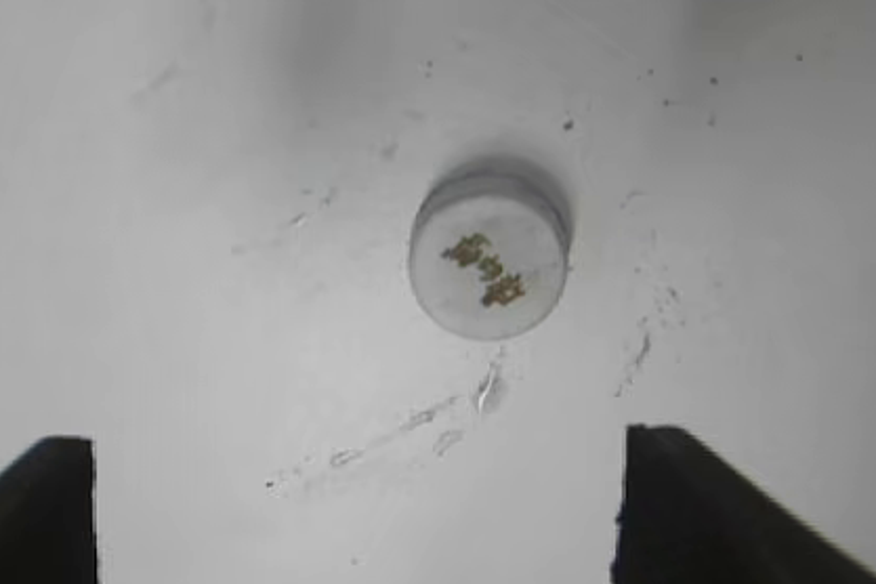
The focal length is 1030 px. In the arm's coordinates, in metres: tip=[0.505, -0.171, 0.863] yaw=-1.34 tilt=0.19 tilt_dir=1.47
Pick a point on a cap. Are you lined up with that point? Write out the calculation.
Cap: at (490, 257)
Going straight down, the gripper lands at: (423, 294)
Offset right in the image: about 0.012 m
Offset up in the image: about 0.007 m
Image right, in the arm's axes = (cos(yaw), sin(yaw)) = (cos(-1.34), sin(-1.34)) = (0.229, -0.973)
Image up, in the arm's axes = (-sin(yaw), cos(yaw)) = (0.973, 0.229)
Move = offset right * image right + offset up * image up = 0.012 * (0.229, -0.973) + 0.007 * (0.973, 0.229) = (0.010, -0.010) m
Target = tip + move = (0.505, -0.171) + (0.010, -0.010) = (0.515, -0.181) m
Distance to move = sqrt(0.010^2 + (-0.010)^2) = 0.014 m
Lined up (within 0.02 m)? 0.014 < 0.02, so yes
